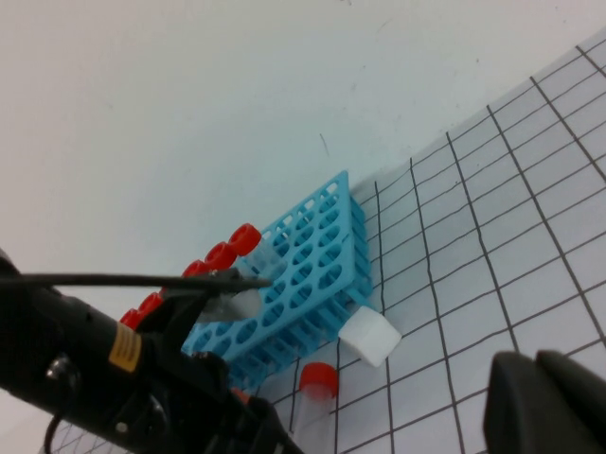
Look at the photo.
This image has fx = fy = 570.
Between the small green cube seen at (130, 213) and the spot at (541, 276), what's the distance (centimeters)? small green cube not visible
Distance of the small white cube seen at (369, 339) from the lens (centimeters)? 40.4
